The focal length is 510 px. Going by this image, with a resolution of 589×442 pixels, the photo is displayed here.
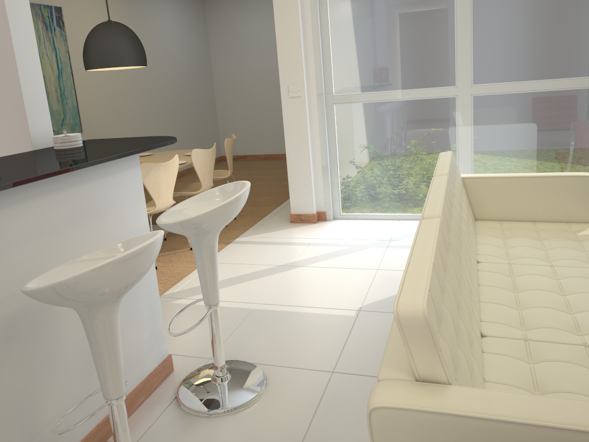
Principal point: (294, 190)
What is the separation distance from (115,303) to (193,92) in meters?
7.83

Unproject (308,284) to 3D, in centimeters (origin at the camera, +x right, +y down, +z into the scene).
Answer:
(10, 68, 370)

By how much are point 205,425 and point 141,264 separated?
108 cm

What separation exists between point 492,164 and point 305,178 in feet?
5.87

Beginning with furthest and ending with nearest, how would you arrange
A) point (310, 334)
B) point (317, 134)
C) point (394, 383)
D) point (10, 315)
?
point (317, 134)
point (310, 334)
point (10, 315)
point (394, 383)

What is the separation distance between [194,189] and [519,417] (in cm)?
449

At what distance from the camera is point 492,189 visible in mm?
3309

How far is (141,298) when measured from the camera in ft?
8.10

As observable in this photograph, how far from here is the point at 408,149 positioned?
493 centimetres

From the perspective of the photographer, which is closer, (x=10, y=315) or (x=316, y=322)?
(x=10, y=315)

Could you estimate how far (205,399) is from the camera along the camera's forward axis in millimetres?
2377

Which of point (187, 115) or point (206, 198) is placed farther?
point (187, 115)

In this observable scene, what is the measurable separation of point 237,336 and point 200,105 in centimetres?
688

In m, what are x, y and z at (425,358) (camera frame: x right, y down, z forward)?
(0.31, 0.39, 1.19)

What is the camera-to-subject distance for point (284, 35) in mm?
4893

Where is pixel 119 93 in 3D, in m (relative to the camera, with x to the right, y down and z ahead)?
(-2.46, -1.36, 7.14)

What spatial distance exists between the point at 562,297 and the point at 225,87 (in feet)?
27.2

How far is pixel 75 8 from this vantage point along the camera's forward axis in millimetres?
6354

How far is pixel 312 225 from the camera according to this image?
5173 millimetres

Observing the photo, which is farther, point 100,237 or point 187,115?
point 187,115

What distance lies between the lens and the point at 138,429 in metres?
2.26

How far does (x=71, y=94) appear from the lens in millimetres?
6241

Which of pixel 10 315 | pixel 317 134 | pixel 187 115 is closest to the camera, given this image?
pixel 10 315
